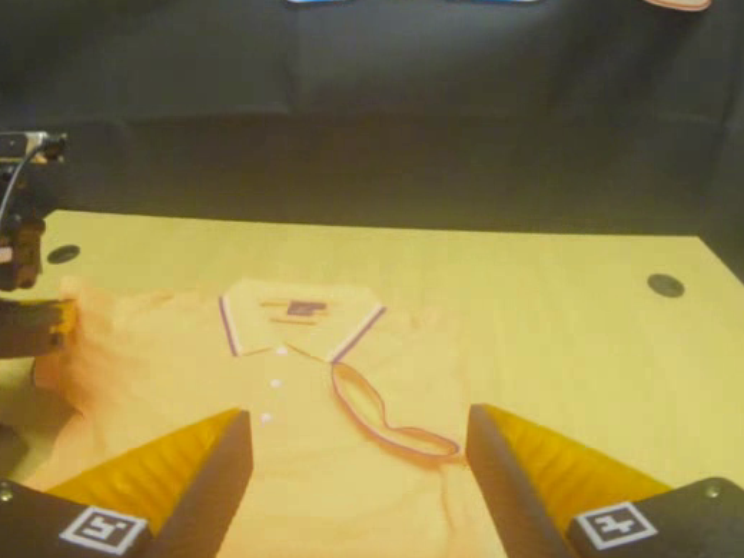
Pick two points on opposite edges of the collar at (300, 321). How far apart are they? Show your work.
True size ≈ 15.0 cm
Endpoints: (222, 316), (371, 326)
Size in the image = √((371 - 222)² + (326 - 316)²) = 149 px
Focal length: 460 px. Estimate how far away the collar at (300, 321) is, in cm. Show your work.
Depth = focal length × true size / size in the image = 460 × 15.0 / 149 = 46.3 cm
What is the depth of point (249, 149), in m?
0.625
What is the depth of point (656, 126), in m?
0.553
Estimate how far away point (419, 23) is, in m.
0.529
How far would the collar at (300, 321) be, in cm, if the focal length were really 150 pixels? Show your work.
Depth = focal length × true size / size in the image = 150 × 15.0 / 149 = 15.1 cm
